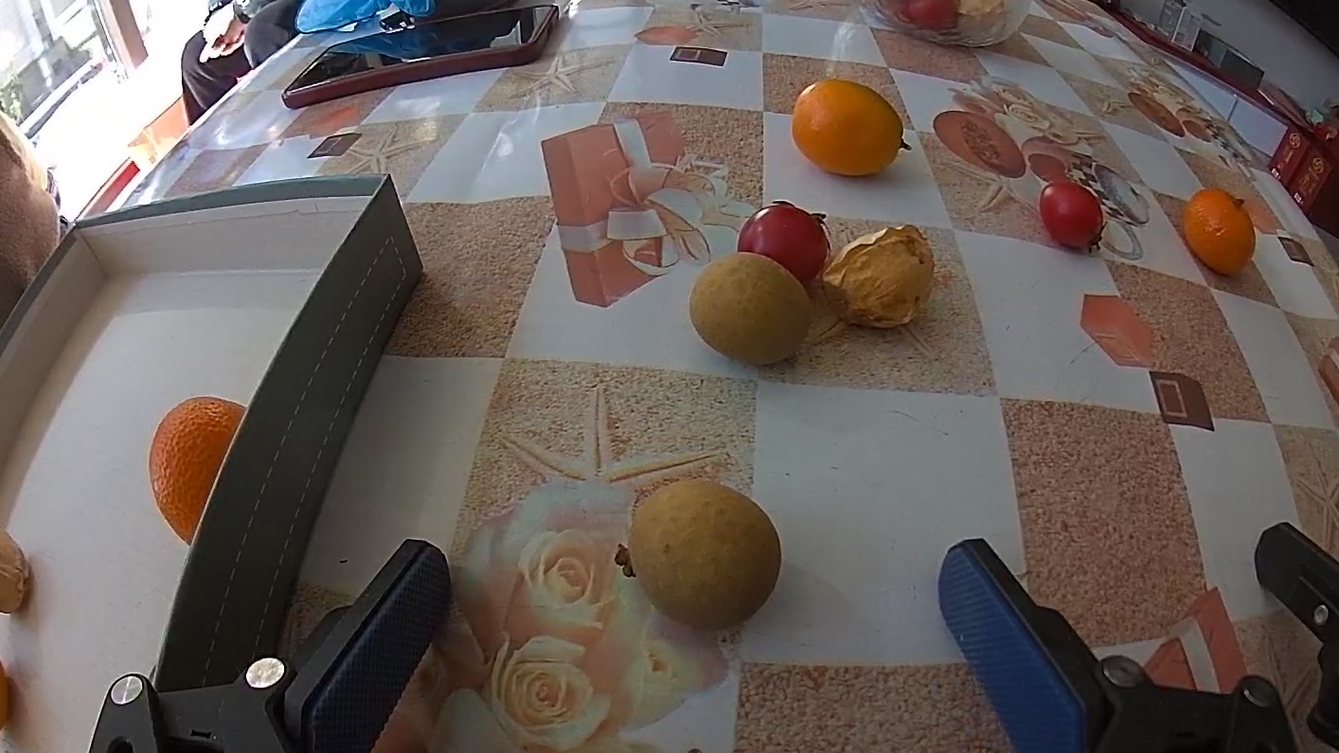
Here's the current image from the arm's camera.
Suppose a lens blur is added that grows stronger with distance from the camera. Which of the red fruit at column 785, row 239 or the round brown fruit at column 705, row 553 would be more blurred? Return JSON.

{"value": "the red fruit"}

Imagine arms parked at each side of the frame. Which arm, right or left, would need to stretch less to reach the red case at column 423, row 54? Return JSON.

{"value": "left"}

